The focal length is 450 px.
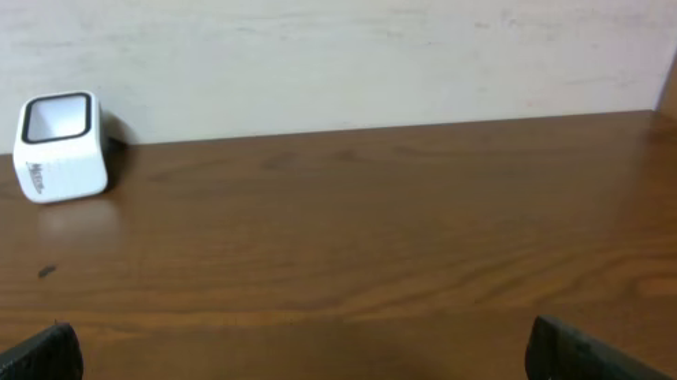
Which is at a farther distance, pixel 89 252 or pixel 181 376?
pixel 89 252

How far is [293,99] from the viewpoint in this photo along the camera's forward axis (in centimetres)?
58.2

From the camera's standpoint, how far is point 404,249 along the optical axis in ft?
1.270

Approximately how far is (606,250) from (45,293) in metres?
0.463

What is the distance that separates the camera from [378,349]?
0.967ft

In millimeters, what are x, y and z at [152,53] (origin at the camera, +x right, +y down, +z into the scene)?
(-230, -168, 529)

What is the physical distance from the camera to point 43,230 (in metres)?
0.409

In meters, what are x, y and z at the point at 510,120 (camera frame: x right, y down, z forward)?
(0.236, -0.095, 0.638)

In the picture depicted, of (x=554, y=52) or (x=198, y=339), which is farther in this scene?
(x=554, y=52)

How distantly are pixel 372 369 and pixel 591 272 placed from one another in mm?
200

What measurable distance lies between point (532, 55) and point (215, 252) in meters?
0.477

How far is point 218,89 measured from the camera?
562 mm

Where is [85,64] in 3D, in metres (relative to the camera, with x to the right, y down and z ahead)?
(-0.314, -0.156, 0.523)

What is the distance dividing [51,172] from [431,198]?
393 millimetres

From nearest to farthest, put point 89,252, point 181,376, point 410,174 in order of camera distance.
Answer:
point 181,376 < point 89,252 < point 410,174

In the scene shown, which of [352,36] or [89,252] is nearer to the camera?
[89,252]

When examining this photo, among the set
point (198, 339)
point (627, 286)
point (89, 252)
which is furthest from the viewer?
point (89, 252)

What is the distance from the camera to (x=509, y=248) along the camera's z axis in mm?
391

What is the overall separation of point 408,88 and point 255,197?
0.868 ft

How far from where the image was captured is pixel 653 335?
1.018ft

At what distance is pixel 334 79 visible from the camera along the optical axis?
0.577 m

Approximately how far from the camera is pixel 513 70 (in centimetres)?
60.7

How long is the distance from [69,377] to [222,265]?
28.6 cm
